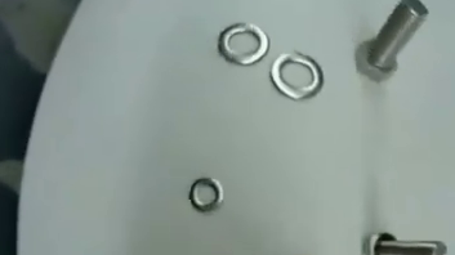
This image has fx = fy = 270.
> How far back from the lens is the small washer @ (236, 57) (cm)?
It's roughly 17.5 cm from the lens.
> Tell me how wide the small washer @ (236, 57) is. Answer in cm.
Around 3.5 cm, I'd say.
